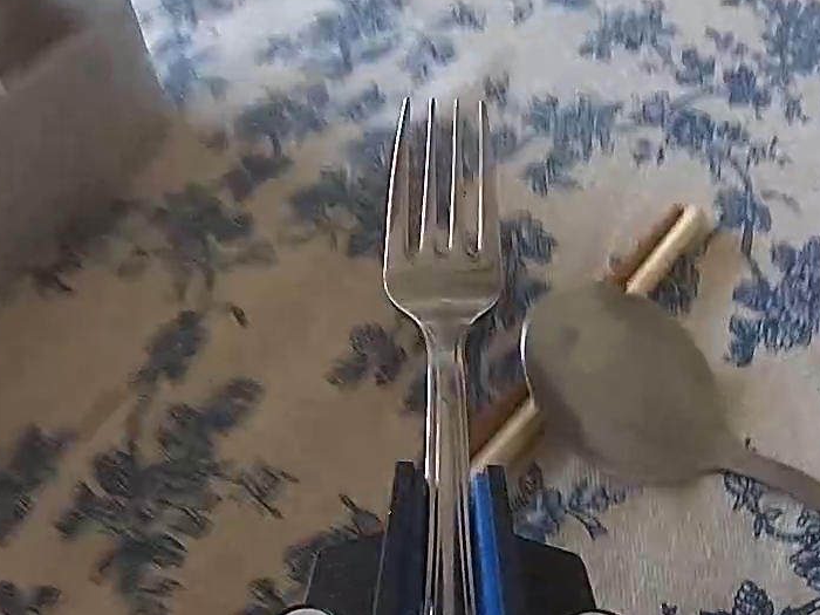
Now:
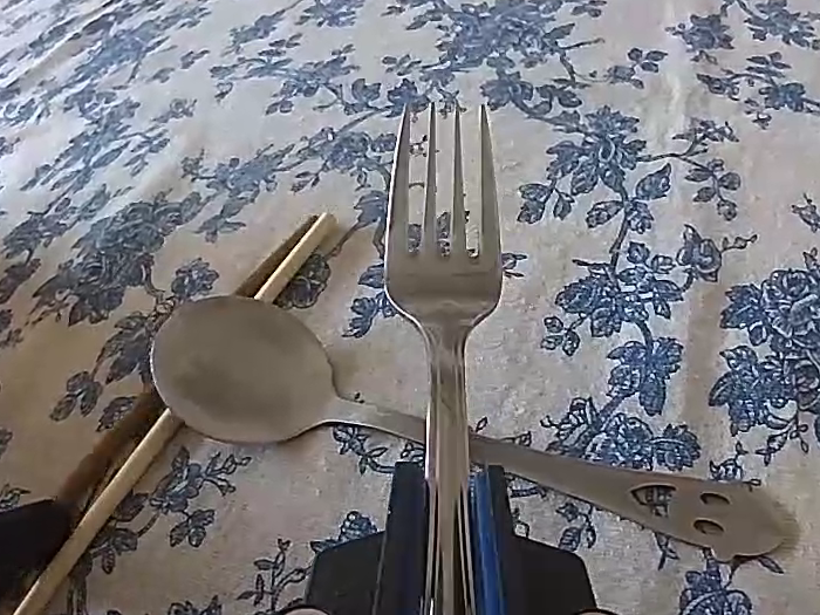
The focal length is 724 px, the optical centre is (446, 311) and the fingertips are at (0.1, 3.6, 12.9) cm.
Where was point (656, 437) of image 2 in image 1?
out of view
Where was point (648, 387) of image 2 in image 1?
out of view
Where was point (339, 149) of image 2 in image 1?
[680, 124]
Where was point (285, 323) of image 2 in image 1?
[670, 332]
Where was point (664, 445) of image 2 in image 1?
out of view
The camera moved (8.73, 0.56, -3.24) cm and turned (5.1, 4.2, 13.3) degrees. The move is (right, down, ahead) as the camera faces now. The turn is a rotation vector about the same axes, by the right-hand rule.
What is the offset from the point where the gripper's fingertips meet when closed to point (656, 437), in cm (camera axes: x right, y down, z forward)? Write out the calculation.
Match in image 1: out of view, so can't triangulate
Depth ≈ 16.5 cm
Right of the camera ≈ 5.0 cm
Down from the camera ≈ 3.0 cm
Offset = (right, down, depth) − fingertips = (5.0, 3.0, 16.5) − (0.1, 3.6, 12.9) = (4.9, -0.6, 3.6) cm
If I closed now, would that point be between the fingertips? no
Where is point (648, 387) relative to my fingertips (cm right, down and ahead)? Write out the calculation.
Match in image 1: out of view, so can't triangulate
Depth ≈ 17.5 cm
Right of the camera = (x − centre x) × depth / focal length = (648 − 446) × 17.5 / 724 = 4.9 cm
Down from the camera = (y − centre y) × depth / focal length = (387 − 311) × 17.5 / 724 = 1.8 cm
Offset = (right, down, depth) − fingertips = (4.9, 1.8, 17.5) − (0.1, 3.6, 12.9) = (4.8, -1.8, 4.6) cm
If I closed now, would that point be between the fingertips? no
